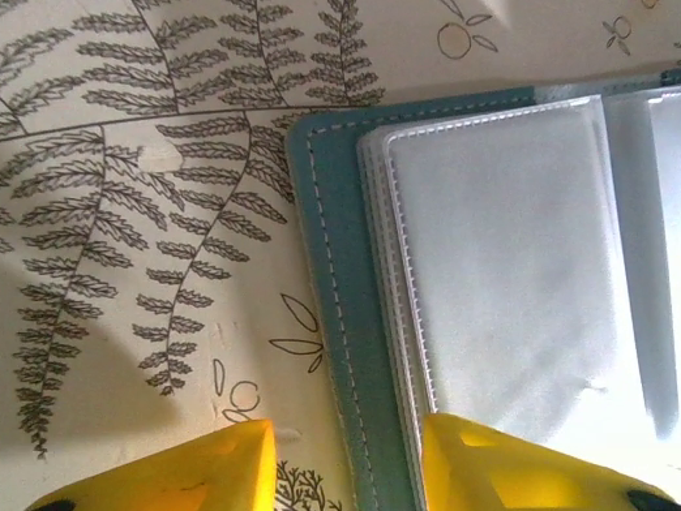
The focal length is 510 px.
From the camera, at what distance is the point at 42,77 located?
0.08 m

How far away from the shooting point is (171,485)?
72 millimetres

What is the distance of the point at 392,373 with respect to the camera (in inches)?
4.12

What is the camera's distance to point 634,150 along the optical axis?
124 millimetres

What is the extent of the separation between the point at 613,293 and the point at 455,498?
3.05 inches

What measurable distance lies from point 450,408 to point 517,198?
4.7 centimetres

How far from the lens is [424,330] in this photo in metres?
0.10

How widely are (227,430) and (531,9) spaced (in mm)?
114

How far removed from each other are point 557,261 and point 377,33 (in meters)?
0.06

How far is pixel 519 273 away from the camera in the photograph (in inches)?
4.37

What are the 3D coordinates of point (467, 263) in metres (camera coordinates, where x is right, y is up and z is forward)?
(0.026, -0.002, 0.106)

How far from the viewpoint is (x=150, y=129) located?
3.55 inches

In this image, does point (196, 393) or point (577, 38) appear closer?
point (196, 393)

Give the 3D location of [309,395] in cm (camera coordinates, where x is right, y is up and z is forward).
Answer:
(-0.6, -2.9, 10.3)

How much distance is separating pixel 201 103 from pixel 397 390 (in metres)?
0.07

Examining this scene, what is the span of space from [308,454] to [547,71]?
0.10 metres

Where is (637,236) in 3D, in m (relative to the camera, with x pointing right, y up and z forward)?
(0.074, 0.005, 0.125)

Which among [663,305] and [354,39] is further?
[663,305]

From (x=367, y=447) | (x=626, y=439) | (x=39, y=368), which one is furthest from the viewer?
(x=626, y=439)

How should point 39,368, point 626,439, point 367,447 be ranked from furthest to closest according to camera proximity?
point 626,439, point 367,447, point 39,368

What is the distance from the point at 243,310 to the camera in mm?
97

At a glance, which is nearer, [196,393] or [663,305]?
[196,393]

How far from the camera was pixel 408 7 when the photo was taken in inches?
4.24
